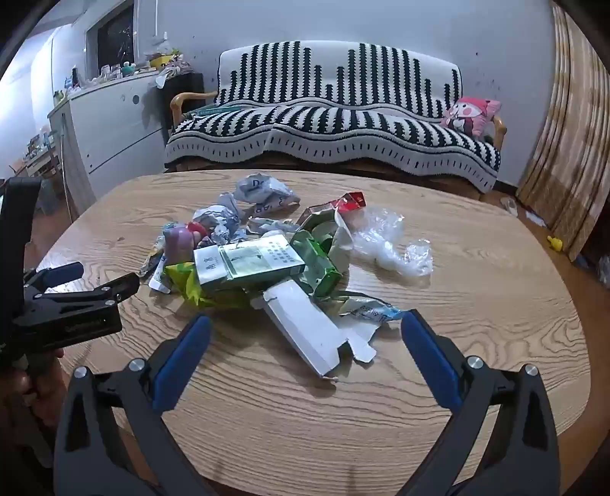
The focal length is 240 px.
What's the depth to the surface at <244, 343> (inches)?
8.5
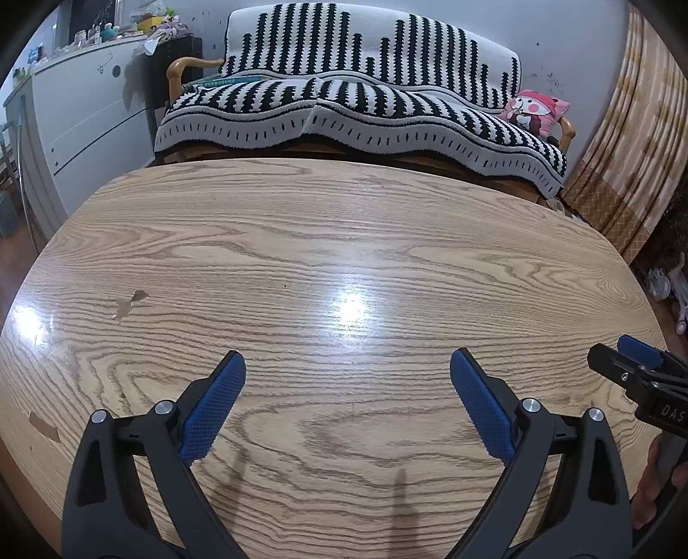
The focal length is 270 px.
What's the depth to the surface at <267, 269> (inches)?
9.1
